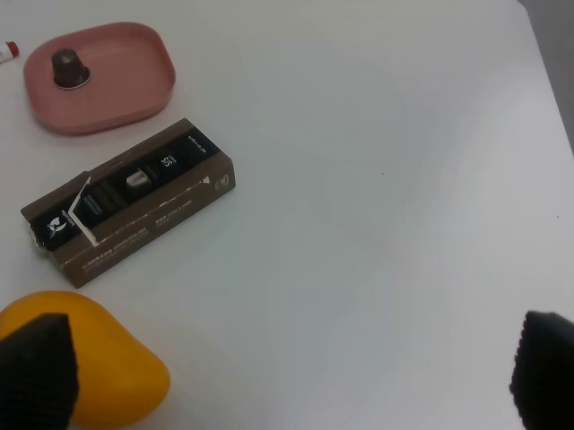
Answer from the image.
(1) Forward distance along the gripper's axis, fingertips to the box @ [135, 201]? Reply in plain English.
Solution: 28.4 cm.
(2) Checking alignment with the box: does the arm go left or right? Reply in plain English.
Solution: Left, that's it.
